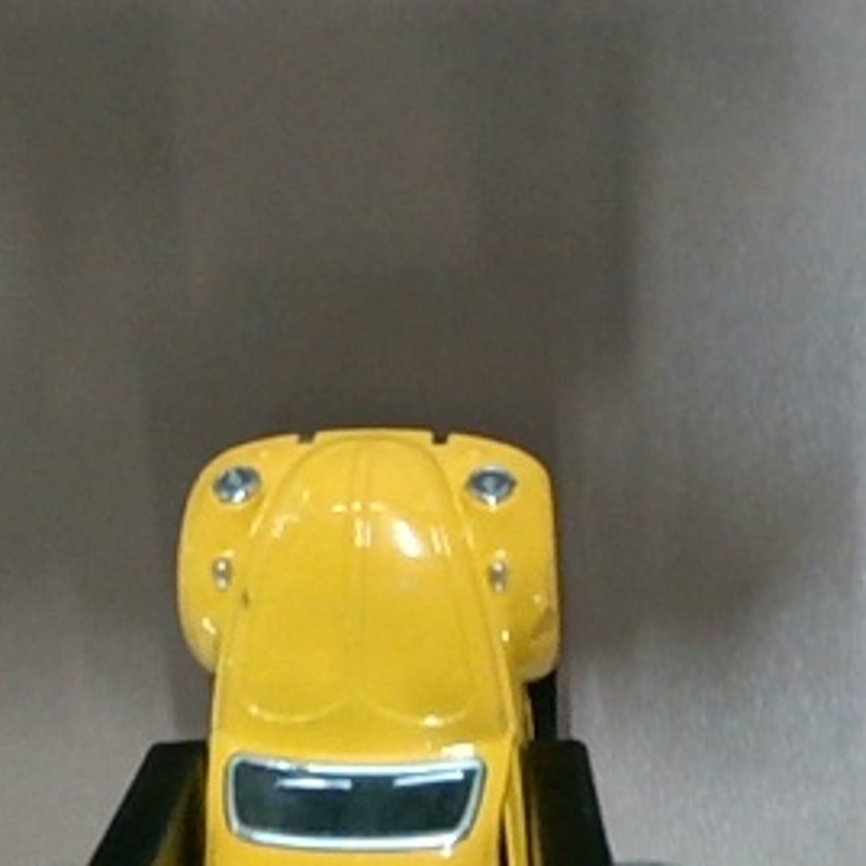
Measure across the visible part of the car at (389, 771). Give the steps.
Actual size: about 3.2 cm
Opposite edges: (210, 771), (519, 771)
Size in pixels = 519 - 210 = 309 px
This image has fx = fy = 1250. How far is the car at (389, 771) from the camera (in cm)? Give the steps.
Depth = focal length * actual size / size in pixels = 1250 * 3.2 / 309 = 12.9 cm
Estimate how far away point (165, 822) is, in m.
0.137
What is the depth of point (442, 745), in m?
0.127
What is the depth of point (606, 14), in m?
0.153
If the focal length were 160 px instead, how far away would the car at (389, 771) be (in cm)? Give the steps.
Depth = focal length * actual size / size in pixels = 160 * 3.2 / 309 = 1.7 cm
